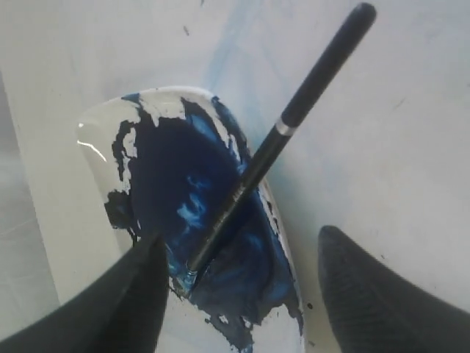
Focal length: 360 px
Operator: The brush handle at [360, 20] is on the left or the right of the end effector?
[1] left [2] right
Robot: [2] right
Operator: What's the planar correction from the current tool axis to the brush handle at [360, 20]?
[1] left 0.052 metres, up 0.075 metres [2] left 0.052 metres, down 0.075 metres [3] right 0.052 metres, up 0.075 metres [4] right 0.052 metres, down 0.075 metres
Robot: [3] right 0.052 metres, up 0.075 metres
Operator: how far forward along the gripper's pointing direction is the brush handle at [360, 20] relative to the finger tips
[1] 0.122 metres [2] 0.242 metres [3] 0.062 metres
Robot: [3] 0.062 metres
